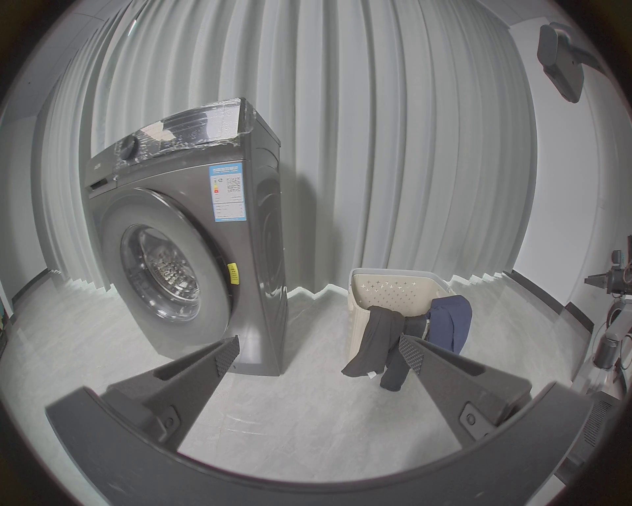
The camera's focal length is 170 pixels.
What's the camera's distance to point (336, 344)? No need to be exact. Tell me briefly. Answer: The depth of point (336, 344) is 0.72 metres.
So how far away from us is point (469, 262) in this picture? No need to be exact. Tell me briefly. Answer: The distance from the camera to point (469, 262) is 1.07 metres.
How far away from the viewer does point (398, 169) sit? No need to be exact. Tell me briefly. Answer: From the lens, point (398, 169) is about 0.77 metres away.
What's the range from the camera to point (335, 257)? No need to be exact. Tell me briefly. Answer: The camera depth at point (335, 257) is 1.04 metres.
